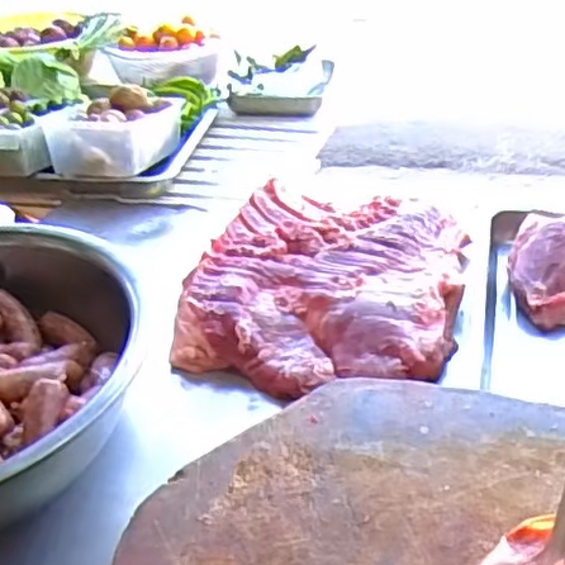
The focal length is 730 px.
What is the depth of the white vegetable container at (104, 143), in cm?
114.4
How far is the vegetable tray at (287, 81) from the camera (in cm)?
141.5
